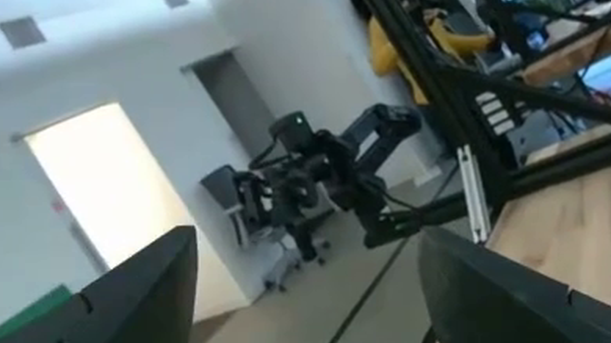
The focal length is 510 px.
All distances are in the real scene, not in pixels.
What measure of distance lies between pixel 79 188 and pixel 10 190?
45.4 centimetres

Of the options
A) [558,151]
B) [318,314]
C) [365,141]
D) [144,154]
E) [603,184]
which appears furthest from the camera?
[144,154]

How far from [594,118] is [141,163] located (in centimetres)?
334.4

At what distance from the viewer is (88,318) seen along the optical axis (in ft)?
0.211

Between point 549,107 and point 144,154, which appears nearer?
point 549,107

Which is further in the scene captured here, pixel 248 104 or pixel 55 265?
pixel 248 104

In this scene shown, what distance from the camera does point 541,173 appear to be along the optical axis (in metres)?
0.763

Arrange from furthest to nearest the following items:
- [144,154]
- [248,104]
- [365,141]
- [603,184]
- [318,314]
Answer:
[248,104] → [144,154] → [318,314] → [365,141] → [603,184]

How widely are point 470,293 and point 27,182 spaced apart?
3.362 m

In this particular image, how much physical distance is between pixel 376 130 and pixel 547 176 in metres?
0.386

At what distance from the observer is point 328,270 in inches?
137.62

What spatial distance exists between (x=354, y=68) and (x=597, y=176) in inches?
132.83

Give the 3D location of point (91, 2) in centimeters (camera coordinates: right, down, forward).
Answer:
(-167.0, -132.0, 385.2)

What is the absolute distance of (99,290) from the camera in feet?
0.241

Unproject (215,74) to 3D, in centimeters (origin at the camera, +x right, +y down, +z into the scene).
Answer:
(-80.1, -85.9, 446.7)

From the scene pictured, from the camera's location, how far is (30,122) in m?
3.149

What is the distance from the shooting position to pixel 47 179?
3.073m

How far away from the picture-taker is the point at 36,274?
2804 millimetres

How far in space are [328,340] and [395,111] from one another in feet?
5.583

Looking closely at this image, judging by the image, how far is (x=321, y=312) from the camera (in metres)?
2.894

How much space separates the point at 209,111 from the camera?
13.763ft

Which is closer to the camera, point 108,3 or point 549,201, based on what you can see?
point 549,201

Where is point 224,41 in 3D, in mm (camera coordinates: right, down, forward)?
(-745, -1192, 4631)
